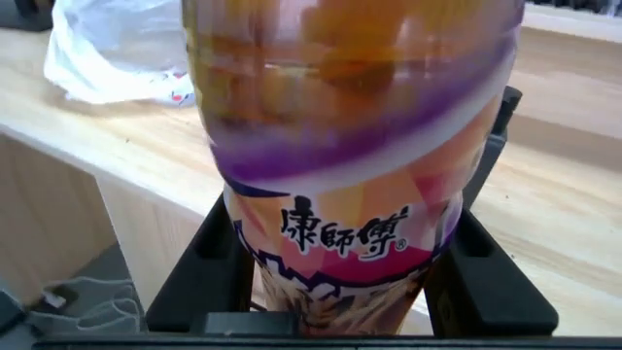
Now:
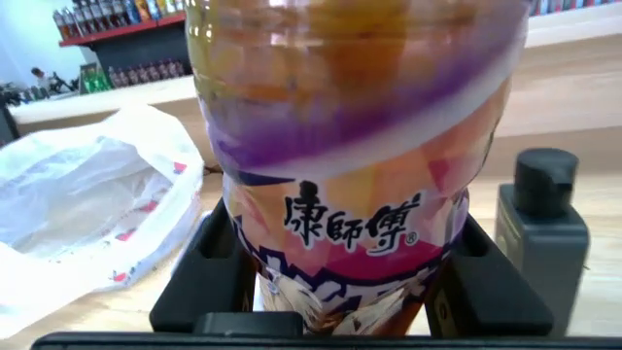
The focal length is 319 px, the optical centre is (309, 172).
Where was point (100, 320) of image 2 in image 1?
[157, 119]
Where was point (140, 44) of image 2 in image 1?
out of view
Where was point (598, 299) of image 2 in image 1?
[502, 215]
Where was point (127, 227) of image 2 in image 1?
[183, 70]
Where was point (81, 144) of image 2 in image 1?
out of view
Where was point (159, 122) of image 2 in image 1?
out of view
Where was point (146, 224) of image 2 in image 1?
hidden
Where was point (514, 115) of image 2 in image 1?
[528, 94]
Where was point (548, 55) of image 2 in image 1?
[580, 49]
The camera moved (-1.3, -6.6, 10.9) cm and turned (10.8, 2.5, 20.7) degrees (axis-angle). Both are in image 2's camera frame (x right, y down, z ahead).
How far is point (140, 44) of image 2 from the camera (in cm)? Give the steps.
Same point in image 1: out of view, so can't triangulate
Depth by eye ≈ 204.2 cm
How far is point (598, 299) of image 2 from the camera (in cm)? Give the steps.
Same point in image 1: (502, 215)
Lens distortion: small
Corrected for the turn = (502, 215) rotated by (-10.8, -2.5, -20.7) degrees = (501, 205)
Disparity in x = 501 - 598 = -97 px
Pixels from centre = 501 - 309 = 192 px
Depth = (focal length × move right - pixels from centre × move ahead) / disparity = (319 × (-1.3) - 192 × 10.9) / (-97) = (-414.7 - 2092.8) / (-97) = -2507.5 / (-97) = 25.9 cm
